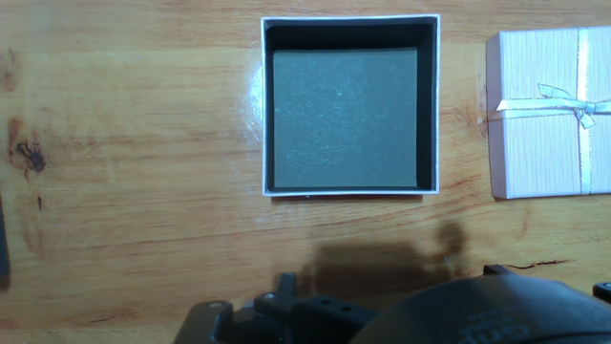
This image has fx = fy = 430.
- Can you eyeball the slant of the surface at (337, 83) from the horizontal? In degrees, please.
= 1
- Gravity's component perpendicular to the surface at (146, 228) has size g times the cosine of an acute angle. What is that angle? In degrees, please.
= 0
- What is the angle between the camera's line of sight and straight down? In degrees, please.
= 1
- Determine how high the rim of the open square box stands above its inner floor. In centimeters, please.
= 6.8
